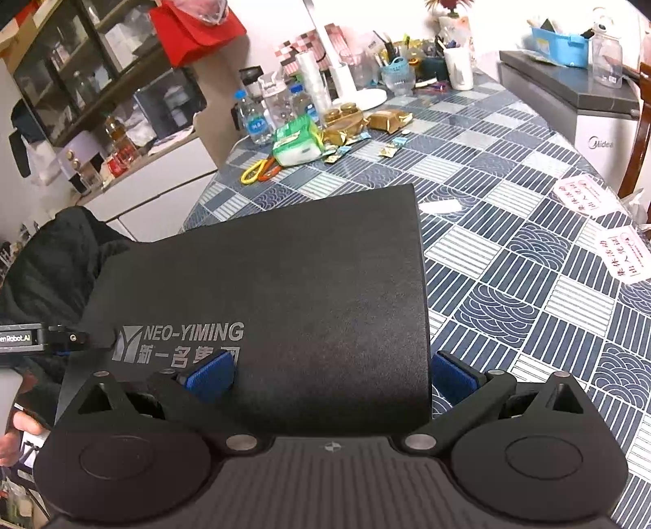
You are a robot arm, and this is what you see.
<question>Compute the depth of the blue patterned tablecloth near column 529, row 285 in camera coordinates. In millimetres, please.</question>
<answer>Approximately 309 millimetres.</answer>
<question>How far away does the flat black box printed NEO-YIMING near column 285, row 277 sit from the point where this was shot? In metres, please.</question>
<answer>Its depth is about 0.162 metres.</answer>
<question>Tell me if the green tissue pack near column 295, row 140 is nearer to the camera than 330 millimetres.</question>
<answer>no</answer>
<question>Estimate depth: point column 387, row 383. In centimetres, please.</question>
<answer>About 11.8 centimetres.</answer>
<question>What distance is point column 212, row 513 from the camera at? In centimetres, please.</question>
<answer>Approximately 3.4 centimetres.</answer>
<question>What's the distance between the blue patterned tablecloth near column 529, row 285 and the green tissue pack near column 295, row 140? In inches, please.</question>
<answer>Estimated: 21.5 inches.</answer>
